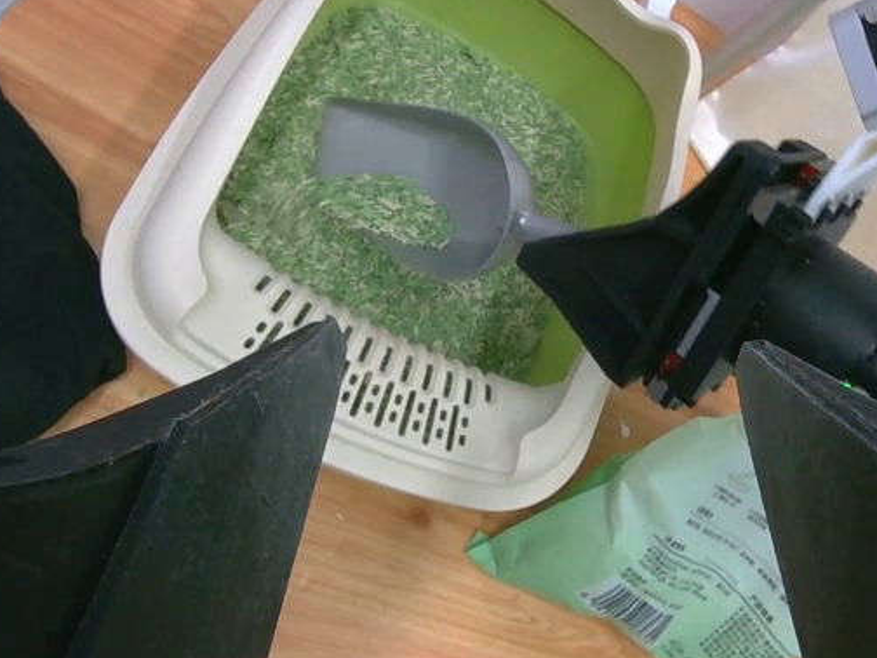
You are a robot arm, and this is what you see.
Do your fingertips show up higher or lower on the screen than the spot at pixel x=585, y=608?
Higher.
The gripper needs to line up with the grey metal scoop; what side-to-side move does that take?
4.0 centimeters left.
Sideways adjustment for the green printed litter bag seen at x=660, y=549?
6.8 centimeters right.
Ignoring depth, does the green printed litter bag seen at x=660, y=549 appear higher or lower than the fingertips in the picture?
Lower.
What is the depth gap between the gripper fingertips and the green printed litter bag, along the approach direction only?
Roughly 4.5 centimeters.
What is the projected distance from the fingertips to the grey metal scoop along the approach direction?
Roughly 16.5 centimeters.
